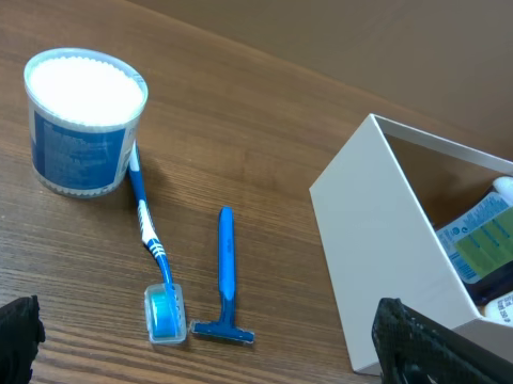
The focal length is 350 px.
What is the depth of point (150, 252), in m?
0.258
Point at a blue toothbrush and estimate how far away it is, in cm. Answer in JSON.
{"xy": [164, 303], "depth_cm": 22.7}
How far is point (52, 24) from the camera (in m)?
0.422
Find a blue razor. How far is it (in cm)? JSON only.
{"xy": [221, 330], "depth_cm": 22.9}
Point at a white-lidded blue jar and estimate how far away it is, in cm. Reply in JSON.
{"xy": [86, 90], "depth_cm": 23.2}
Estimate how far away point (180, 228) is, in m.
0.282
